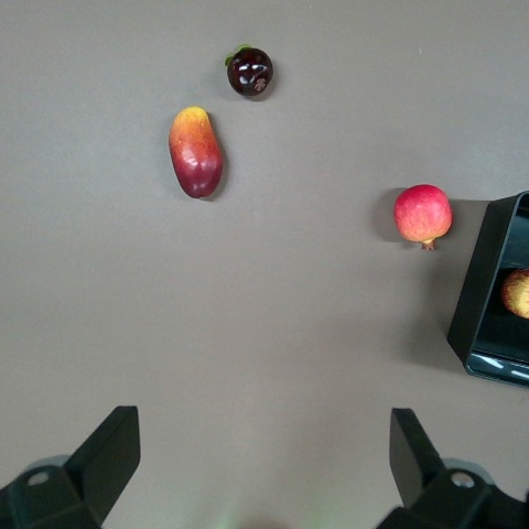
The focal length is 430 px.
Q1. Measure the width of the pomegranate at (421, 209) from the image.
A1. 7.8 cm

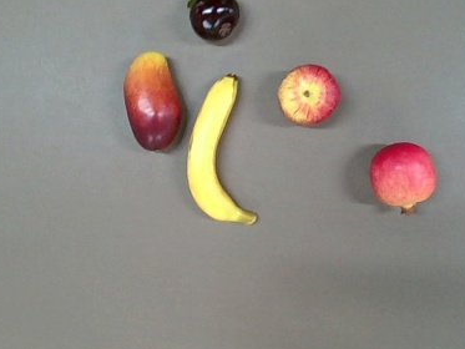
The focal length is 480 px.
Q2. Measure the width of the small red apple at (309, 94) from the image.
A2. 6.9 cm

